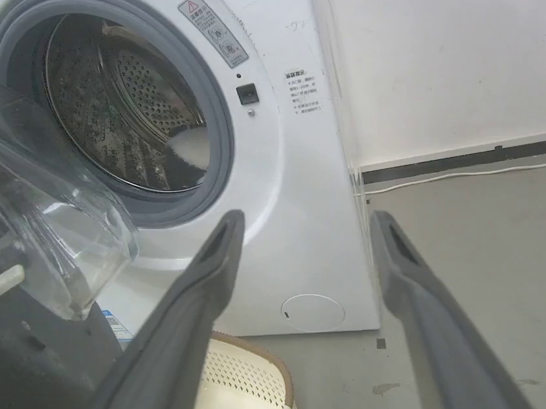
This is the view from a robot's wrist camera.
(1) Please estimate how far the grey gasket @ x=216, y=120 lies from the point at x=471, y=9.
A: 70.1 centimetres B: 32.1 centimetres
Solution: A
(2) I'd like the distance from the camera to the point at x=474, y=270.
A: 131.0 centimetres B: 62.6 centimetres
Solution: B
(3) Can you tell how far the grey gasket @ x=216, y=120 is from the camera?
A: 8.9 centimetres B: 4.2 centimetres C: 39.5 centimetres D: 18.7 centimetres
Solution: C
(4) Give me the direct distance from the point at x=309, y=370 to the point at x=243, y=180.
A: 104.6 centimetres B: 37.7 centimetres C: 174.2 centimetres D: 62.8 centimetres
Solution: B
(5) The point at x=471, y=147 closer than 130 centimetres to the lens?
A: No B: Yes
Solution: B
